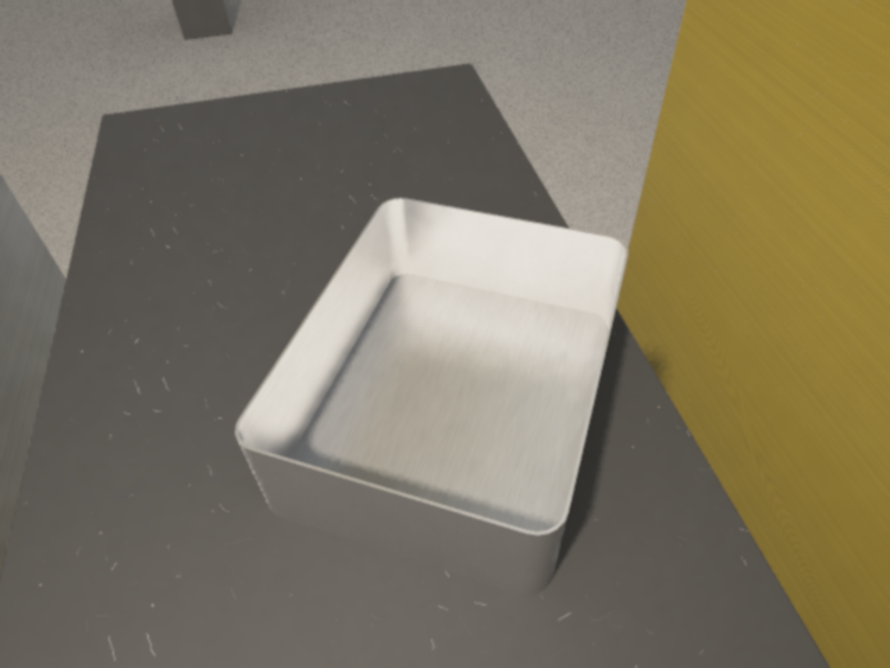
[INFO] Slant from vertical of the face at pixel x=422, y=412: 90 degrees
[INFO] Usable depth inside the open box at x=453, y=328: 9 centimeters
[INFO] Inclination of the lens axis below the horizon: 48 degrees
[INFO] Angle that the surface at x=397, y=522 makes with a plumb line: 0 degrees
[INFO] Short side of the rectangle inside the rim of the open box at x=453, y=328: 21 centimeters
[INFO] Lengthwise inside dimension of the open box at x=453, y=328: 27 centimeters
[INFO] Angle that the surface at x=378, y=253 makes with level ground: 90 degrees
